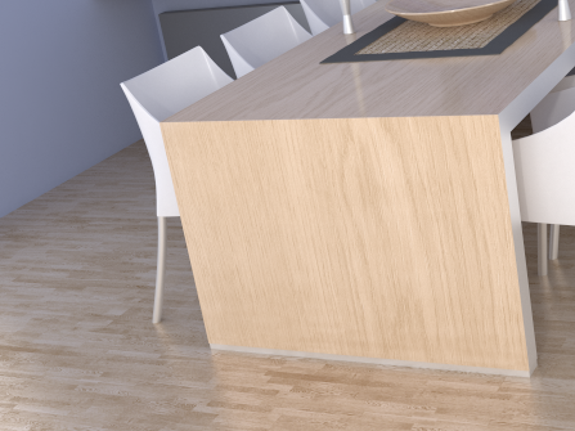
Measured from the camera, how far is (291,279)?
126 inches

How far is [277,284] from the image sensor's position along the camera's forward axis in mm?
3238

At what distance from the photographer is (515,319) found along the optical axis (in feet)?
9.54

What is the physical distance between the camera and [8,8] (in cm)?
507

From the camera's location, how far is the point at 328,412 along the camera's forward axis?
2.98 metres

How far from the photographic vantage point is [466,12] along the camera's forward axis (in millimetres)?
3563

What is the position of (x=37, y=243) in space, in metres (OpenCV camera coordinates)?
(-1.00, 0.11, 4.65)

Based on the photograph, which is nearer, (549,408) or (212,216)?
(549,408)

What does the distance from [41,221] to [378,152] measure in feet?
7.81

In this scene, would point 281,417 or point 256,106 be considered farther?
point 256,106

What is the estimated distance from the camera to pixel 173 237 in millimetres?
4438

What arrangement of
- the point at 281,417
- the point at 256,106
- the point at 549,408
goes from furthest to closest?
1. the point at 256,106
2. the point at 281,417
3. the point at 549,408

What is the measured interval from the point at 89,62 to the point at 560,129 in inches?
127

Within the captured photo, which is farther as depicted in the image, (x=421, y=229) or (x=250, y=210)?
(x=250, y=210)

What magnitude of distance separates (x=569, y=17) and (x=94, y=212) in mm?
2271

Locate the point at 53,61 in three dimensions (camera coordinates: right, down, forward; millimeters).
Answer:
(-1084, -717, 5332)

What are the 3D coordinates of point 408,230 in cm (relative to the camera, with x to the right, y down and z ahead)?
(32, 4, 296)

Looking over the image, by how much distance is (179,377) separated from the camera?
3.32 meters

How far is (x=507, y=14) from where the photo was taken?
3741 millimetres

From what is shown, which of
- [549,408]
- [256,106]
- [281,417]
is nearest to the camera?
[549,408]

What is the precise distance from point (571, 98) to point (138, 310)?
1.58m

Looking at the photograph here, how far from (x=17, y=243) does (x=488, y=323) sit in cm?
239

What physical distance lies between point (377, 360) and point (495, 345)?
37 cm
